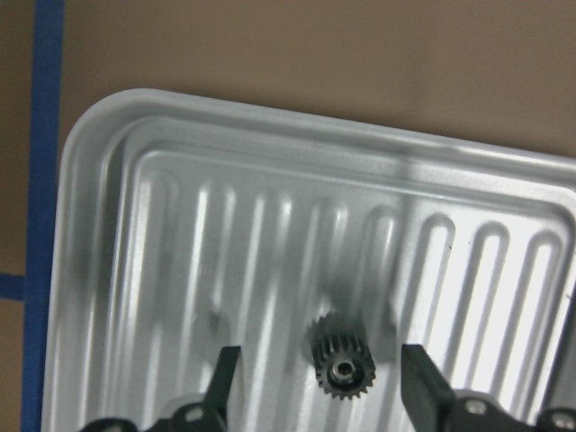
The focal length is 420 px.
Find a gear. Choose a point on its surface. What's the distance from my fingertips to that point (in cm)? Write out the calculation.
Where the fingertips would meet: at (320, 366), depth ≈ 16.0 cm
Gear: at (345, 366), depth ≈ 15.4 cm
Ahead = object depth − fingertip depth = 15.4 − 16.0 = -0.6 cm
Right of the fingertips ≈ 0.9 cm
Down from the fingertips ≈ -0.2 cm
Distance = √(ahead² + right² + down²) = √((-0.6)² + 0.9² + (-0.2)²) = 1.1 cm
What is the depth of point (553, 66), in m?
0.146
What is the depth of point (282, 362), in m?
0.161
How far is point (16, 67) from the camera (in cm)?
14.3
